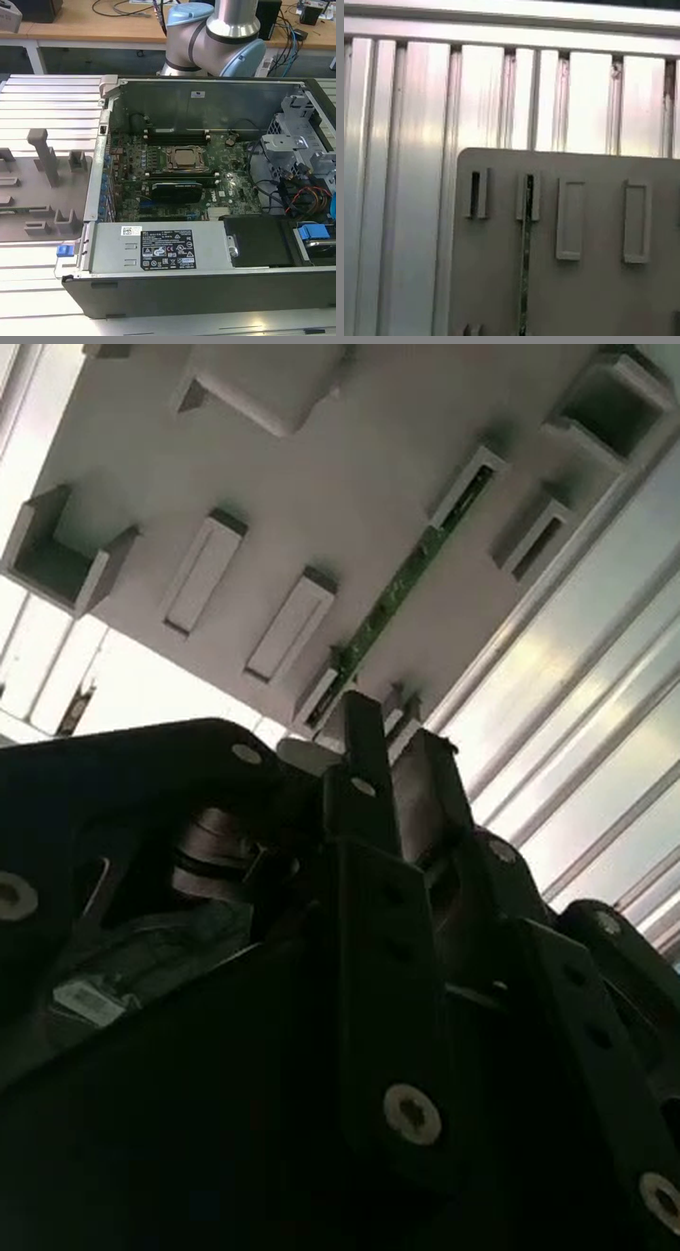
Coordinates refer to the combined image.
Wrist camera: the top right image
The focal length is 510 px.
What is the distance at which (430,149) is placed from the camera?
1.234 feet

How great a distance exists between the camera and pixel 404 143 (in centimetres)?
37.7

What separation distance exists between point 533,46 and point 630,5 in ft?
3.067

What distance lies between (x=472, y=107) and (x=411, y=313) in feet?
0.510

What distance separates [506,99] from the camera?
0.382 m

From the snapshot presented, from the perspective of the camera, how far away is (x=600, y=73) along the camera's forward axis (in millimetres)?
377

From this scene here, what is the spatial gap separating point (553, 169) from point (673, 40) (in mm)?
133

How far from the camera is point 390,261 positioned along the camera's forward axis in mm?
369

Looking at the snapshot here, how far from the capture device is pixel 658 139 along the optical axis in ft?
1.214

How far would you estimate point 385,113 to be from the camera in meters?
0.379

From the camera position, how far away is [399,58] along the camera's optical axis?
38.8 centimetres

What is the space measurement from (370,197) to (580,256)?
15.7 centimetres

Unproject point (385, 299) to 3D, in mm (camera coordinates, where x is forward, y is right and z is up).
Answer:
(367, -90, -95)

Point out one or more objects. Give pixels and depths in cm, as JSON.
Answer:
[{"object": "grey tray", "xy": [600, 303], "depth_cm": 35.1}]

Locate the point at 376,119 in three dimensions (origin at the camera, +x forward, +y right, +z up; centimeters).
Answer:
(37.9, -9.8, 3.4)
